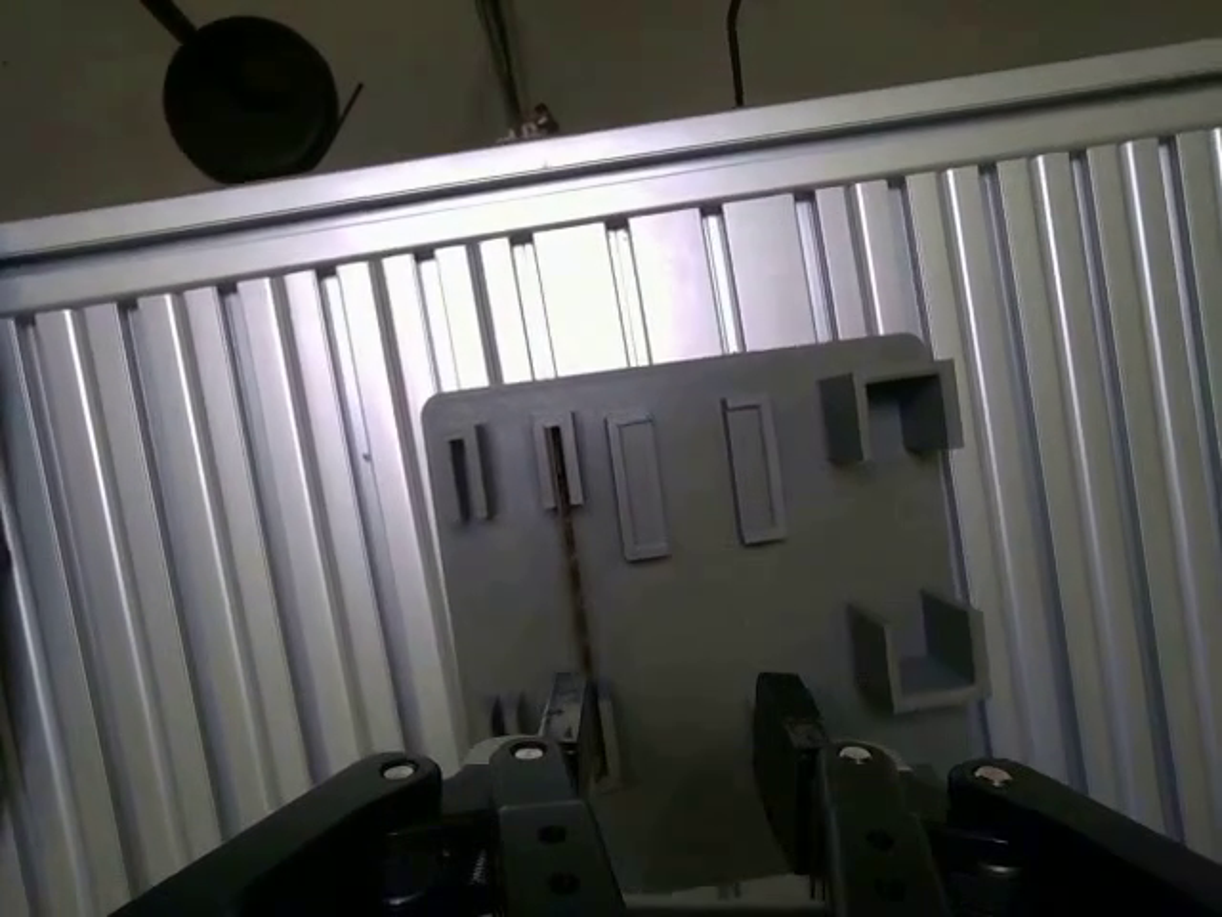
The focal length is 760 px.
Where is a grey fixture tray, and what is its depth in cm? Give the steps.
Location: (757, 495)
Edges: (683, 364), (751, 875)
Apparent span = √((751 − 683)² + (875 − 364)²) = 516 px
True span ≈ 21.5 cm
Distance = focal length × true span / apparent span = 760 × 21.5 / 516 = 31.7 cm
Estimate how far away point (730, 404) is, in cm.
29.6
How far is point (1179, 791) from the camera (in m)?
0.33
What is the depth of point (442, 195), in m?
0.30
